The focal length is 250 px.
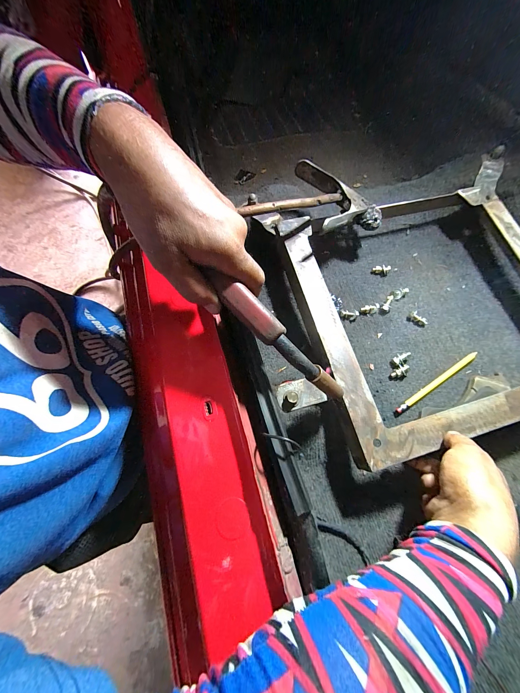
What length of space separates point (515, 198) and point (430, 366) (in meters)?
0.353

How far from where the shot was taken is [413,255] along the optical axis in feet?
1.542

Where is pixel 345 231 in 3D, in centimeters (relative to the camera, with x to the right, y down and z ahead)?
(16.3, -21.8, 47.0)

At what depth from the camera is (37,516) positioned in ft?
0.556

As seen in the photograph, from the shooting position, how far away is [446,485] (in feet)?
0.714

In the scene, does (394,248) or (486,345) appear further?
(394,248)

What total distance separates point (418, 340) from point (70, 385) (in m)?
0.469

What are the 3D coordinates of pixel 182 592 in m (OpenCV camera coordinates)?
(-0.069, 0.218, 0.219)

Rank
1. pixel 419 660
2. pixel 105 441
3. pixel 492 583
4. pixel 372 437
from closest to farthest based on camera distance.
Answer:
pixel 419 660, pixel 492 583, pixel 105 441, pixel 372 437

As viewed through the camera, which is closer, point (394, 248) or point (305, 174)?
point (305, 174)

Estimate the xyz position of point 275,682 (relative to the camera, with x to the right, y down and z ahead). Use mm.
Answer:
(8, 173, 127)

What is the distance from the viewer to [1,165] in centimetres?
115.8

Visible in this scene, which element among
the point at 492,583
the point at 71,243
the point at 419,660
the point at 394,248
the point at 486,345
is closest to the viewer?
the point at 419,660

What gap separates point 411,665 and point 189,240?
0.280 metres

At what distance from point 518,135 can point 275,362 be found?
59.5cm

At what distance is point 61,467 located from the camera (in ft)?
0.580

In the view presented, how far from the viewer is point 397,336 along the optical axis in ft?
1.327

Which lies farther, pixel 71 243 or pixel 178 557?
pixel 71 243

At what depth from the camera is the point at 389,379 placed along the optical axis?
0.378 metres

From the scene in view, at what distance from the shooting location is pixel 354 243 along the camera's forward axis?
18.50 inches

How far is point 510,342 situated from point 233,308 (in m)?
0.494

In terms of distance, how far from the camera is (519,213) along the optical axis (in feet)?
1.448

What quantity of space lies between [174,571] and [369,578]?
17.5 cm
